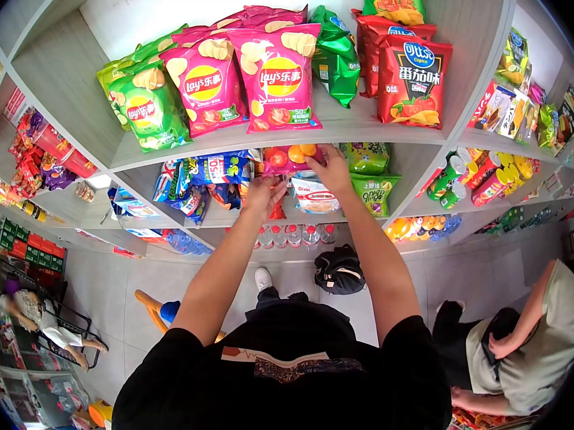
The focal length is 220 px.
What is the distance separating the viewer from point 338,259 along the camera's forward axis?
3.605 feet

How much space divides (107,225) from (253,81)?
1.03m

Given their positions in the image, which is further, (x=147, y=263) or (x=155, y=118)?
(x=147, y=263)

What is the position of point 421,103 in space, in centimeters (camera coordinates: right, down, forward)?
(23.9, -19.1, 29.6)

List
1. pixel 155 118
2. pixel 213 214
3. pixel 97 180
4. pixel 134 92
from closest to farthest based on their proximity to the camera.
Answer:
pixel 134 92 < pixel 155 118 < pixel 213 214 < pixel 97 180

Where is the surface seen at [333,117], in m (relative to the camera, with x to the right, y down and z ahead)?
(0.091, -0.185, 0.385)

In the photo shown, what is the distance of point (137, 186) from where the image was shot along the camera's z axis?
1.724 ft

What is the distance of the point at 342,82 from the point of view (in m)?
0.36

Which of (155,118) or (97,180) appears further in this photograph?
(97,180)

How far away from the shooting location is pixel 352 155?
2.097 ft

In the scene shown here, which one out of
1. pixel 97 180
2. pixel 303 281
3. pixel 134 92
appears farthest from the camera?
pixel 303 281

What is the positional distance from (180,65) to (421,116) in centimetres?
42.5

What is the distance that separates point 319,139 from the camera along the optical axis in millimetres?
373

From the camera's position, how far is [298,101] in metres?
0.31

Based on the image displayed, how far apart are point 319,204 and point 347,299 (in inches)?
34.03

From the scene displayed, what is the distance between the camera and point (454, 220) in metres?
1.12

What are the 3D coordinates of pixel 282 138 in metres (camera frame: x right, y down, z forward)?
(-0.007, -0.135, 0.373)

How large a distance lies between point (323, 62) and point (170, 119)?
305 mm

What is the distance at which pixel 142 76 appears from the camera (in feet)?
0.82

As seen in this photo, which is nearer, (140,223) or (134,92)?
(134,92)

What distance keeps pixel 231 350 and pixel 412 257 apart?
1480mm

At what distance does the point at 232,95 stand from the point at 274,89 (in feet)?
0.30

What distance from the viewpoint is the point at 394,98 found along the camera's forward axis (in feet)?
1.01
